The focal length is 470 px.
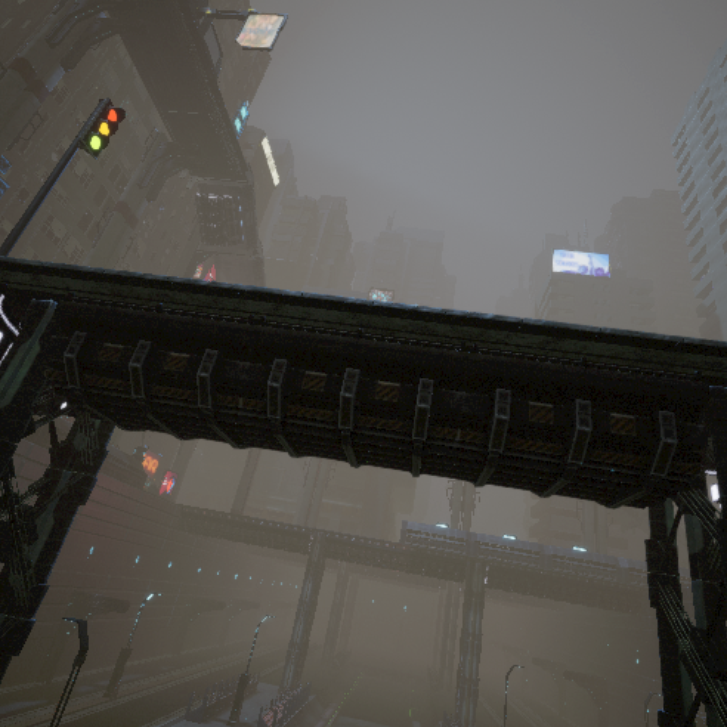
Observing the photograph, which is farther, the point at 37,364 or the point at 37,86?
the point at 37,86

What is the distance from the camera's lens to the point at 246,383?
8.86 meters

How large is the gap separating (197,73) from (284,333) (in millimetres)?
33640

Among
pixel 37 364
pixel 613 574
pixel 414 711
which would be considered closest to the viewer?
pixel 37 364

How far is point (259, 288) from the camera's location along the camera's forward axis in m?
8.39

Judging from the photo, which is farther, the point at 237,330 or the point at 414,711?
the point at 414,711

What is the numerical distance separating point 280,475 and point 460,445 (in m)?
66.5

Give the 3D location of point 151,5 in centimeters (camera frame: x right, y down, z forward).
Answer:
(-1331, -2256, 3034)

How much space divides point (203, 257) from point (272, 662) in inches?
1666

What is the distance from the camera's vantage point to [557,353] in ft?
27.8

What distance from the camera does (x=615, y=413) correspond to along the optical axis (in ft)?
25.9

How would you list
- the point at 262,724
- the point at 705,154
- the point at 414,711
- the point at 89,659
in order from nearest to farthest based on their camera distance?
the point at 262,724, the point at 89,659, the point at 414,711, the point at 705,154

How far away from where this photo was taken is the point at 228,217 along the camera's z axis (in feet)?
142

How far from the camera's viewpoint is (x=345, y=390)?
8309 millimetres

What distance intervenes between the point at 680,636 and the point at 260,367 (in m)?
9.00

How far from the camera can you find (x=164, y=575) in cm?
4200

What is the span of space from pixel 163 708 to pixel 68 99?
4442 cm

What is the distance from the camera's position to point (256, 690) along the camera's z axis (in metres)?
36.3

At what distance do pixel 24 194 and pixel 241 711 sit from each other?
129ft

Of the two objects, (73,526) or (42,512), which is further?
(73,526)

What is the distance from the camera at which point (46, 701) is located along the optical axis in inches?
1008

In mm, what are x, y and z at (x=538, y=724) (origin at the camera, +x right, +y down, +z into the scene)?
(16180, 33333, 42990)

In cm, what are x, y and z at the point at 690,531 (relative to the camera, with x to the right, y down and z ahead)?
(690, 354, 969)
